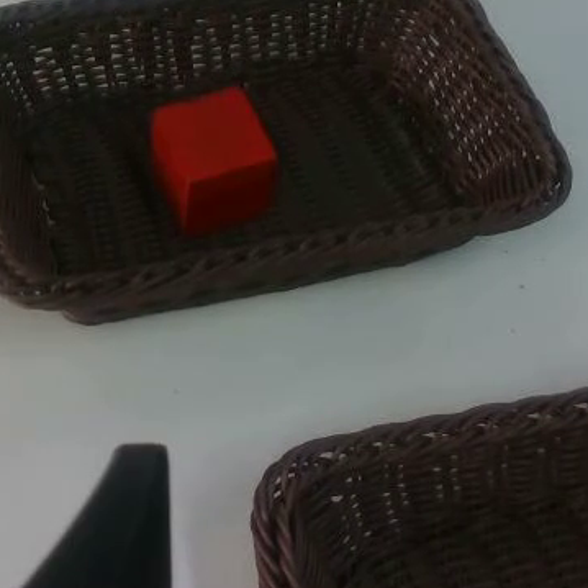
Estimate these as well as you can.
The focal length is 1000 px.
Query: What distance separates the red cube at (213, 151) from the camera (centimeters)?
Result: Approx. 49.3 centimeters.
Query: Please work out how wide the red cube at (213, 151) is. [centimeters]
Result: Approx. 6.2 centimeters.
